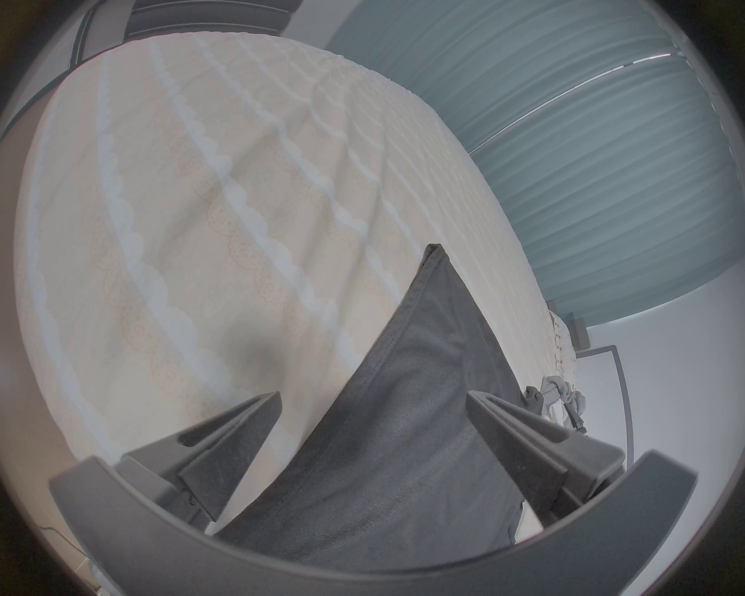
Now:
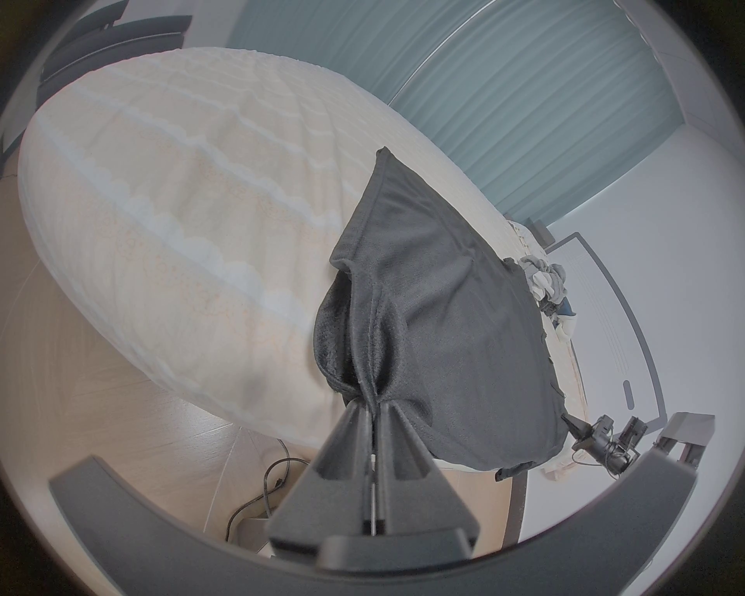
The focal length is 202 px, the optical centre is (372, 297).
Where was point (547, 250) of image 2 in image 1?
[578, 355]
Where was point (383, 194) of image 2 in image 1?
[397, 351]
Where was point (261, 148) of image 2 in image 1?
[231, 265]
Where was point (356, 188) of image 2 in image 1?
[358, 345]
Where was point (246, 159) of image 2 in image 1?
[196, 297]
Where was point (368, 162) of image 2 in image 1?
[405, 273]
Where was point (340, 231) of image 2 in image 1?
[296, 442]
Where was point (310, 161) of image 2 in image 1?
[302, 294]
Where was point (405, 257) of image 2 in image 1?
[377, 468]
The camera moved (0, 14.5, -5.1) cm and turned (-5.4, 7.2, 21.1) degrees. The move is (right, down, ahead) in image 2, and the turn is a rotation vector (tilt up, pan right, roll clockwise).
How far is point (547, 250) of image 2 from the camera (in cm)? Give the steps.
Match in image 1: (578, 355)
Lens distortion: too large to triangulate
Estimated depth ≈ 136.9 cm
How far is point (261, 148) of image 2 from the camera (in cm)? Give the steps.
Match in image 1: (231, 265)
Lens distortion: too large to triangulate
Estimated depth ≈ 14.7 cm
